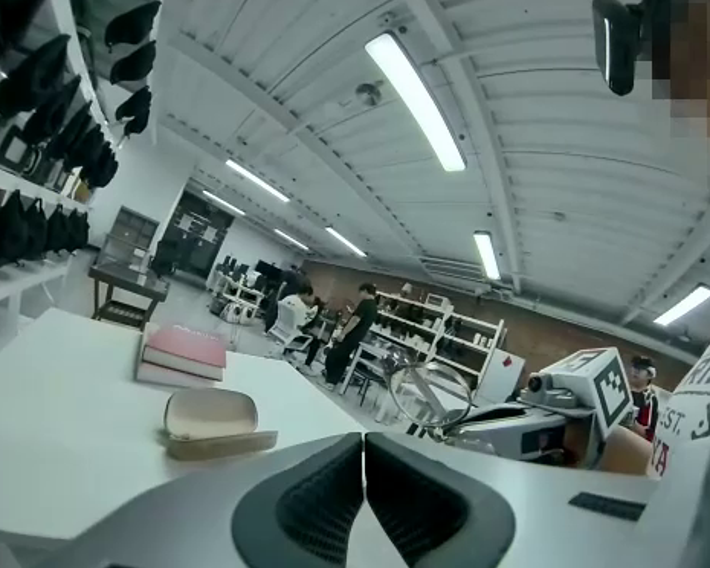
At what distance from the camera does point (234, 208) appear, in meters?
Looks like 4.61 meters.
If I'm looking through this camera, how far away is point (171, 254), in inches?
Roughly 163 inches from the viewpoint.
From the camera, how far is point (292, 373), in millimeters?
It's roughly 786 millimeters from the lens.
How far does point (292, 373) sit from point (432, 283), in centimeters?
The distance is about 434 centimeters.
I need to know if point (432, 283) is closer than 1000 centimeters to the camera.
yes
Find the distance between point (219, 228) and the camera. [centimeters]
458 centimeters, roughly.
